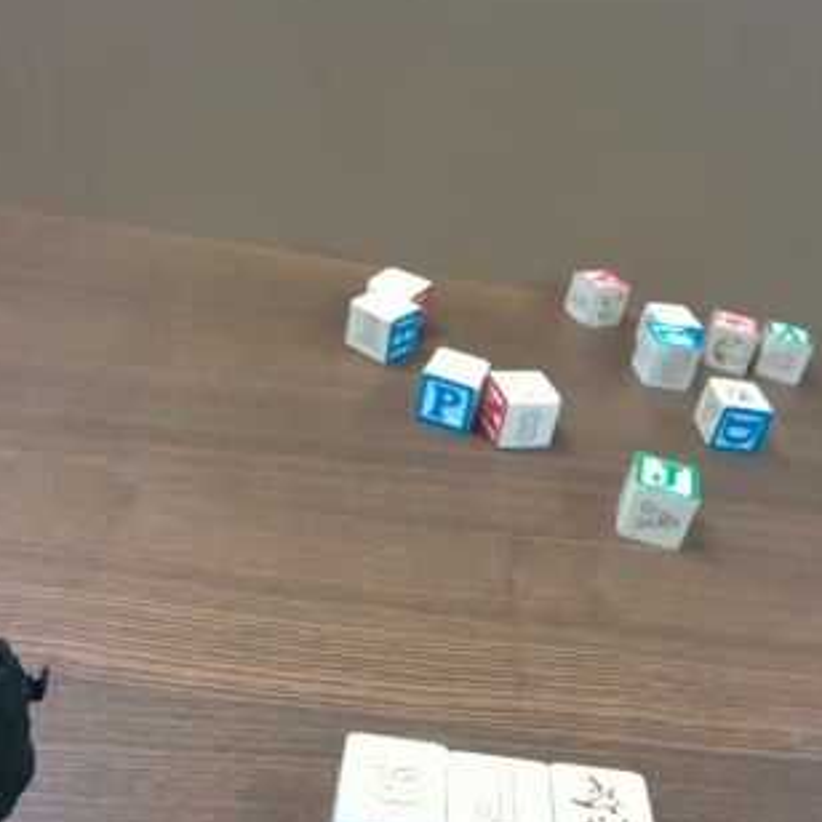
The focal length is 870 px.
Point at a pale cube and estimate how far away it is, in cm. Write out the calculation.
Pixel: (497, 785)
Edge pixels: (449, 804), (551, 804)
Span in the image = 551 - 449 = 102 px
Physical span ≈ 2.9 cm
Distance = focal length * physical span / span in the image = 870 * 2.9 / 102 = 24.7 cm
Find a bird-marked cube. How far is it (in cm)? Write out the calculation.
Pixel: (390, 785)
Edge pixels: (338, 794), (447, 801)
Span in the image = sqrt((447 - 338)^2 + (801 - 794)^2) = 109 px
Physical span ≈ 3.0 cm
Distance = focal length * physical span / span in the image = 870 * 3.0 / 109 = 23.9 cm
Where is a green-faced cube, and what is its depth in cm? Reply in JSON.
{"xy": [788, 345], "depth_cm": 57.5}
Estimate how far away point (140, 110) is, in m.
0.567
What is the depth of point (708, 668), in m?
0.344
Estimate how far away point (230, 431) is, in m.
0.419
